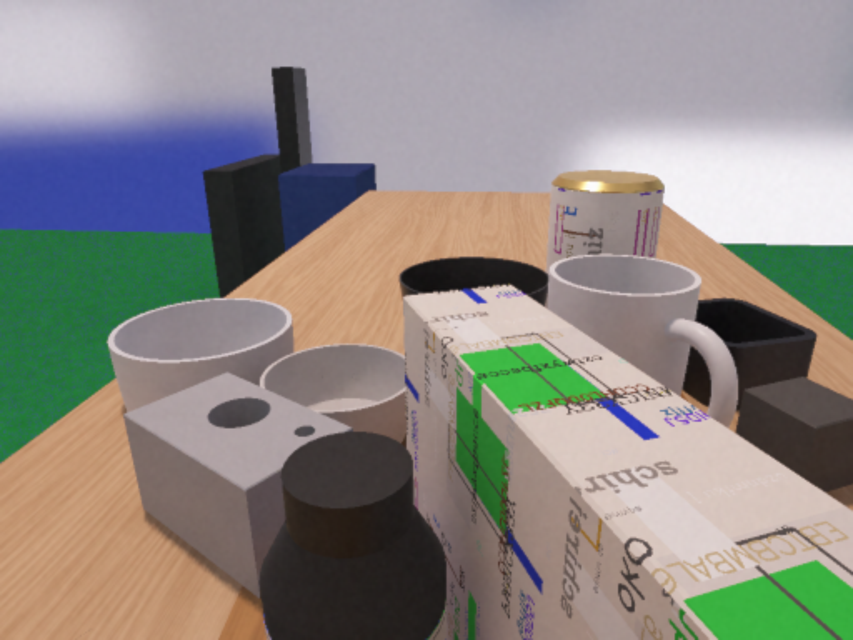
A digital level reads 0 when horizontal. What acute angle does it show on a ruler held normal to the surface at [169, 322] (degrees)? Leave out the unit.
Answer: 1
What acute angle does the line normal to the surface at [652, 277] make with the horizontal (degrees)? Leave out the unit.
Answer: 0
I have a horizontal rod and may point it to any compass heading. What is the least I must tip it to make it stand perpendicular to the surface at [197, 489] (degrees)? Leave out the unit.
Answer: 0
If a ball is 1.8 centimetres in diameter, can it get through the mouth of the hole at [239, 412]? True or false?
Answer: True.
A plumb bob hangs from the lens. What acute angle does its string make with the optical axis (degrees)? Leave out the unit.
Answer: 69
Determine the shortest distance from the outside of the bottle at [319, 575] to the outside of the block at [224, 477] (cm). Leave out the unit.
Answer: 4.4
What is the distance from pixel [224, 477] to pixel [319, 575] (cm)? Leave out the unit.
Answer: 9.3
